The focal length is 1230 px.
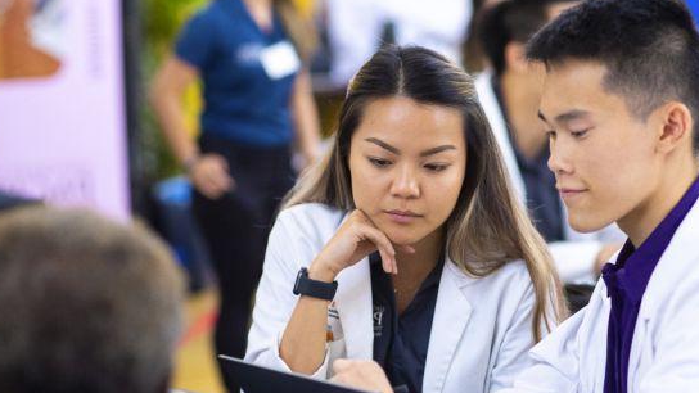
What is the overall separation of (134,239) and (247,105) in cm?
335

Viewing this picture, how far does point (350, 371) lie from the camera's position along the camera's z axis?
1.65 metres

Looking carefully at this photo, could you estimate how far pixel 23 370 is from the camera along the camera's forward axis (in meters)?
1.02

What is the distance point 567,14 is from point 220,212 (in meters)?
2.60

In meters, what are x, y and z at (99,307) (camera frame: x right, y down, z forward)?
(-0.21, 0.09, 1.02)

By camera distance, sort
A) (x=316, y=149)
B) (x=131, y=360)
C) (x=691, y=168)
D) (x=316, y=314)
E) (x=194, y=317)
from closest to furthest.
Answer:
(x=131, y=360) < (x=691, y=168) < (x=316, y=314) < (x=316, y=149) < (x=194, y=317)

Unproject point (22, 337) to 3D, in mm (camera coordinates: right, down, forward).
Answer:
(-267, 115, 1009)

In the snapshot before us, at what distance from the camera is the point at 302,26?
4675mm

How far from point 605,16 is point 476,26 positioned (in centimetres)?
280

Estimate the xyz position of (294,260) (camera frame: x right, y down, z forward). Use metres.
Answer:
(-0.10, 0.12, 2.26)

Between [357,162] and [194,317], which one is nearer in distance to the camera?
[357,162]

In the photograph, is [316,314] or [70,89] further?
[70,89]

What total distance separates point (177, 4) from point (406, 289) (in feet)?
20.0

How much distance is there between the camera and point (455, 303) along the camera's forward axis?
2.18m

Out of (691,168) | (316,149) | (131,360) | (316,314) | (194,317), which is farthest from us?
(194,317)

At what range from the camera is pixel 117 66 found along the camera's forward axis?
546cm

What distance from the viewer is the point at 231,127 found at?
4430mm

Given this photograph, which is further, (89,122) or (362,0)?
(362,0)

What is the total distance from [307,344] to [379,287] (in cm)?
23

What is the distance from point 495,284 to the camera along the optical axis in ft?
7.18

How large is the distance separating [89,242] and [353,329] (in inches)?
46.1

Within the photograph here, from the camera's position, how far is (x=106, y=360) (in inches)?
40.2

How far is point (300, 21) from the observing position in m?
4.66
